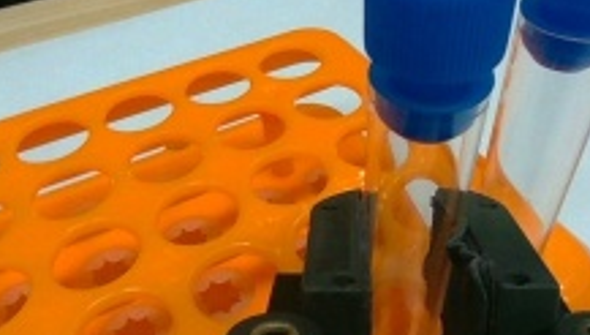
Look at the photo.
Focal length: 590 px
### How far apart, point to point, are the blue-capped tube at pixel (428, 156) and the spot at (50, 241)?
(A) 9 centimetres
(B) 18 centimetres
(A) 9 centimetres

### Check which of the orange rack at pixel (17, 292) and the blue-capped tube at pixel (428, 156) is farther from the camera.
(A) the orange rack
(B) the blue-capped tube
(A) the orange rack

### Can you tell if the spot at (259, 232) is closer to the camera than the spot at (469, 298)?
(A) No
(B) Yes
(A) No

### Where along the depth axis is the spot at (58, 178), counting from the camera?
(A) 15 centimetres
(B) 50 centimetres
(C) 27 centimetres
(A) 15 centimetres

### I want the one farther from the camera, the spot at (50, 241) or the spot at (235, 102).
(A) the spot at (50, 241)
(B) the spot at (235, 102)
(B) the spot at (235, 102)

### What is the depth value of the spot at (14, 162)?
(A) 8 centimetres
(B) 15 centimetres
(B) 15 centimetres

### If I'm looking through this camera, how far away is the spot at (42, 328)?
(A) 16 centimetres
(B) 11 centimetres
(B) 11 centimetres

